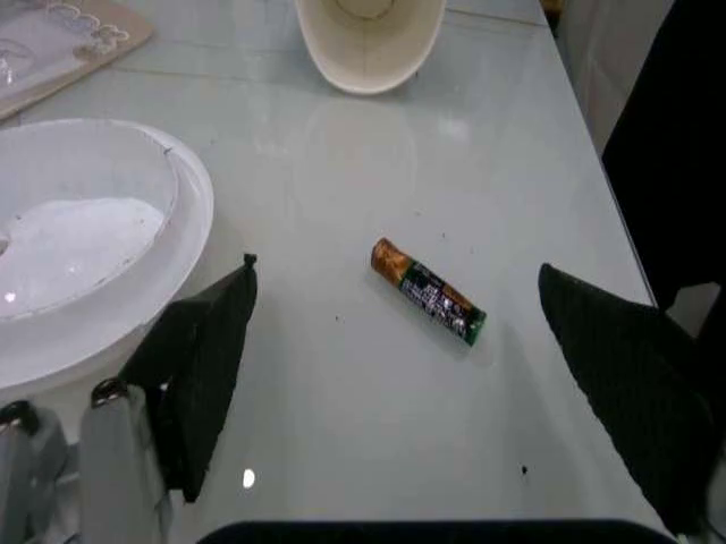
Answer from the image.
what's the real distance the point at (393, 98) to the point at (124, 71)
6.5in
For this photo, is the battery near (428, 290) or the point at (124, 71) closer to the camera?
The battery near (428, 290)
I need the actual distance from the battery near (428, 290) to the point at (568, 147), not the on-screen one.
5.6in
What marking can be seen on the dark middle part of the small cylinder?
Small, light-coloured printed text
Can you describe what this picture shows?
A gripper's two dark fingers are open around a small battery on a glossy white surface, with a white round container to the left and a pale cup-like object at the top.
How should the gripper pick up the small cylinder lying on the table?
Grip it gently across its sides
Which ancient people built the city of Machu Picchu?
The Inca built Machu Picchu in the 15th century.
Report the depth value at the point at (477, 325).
4.9in
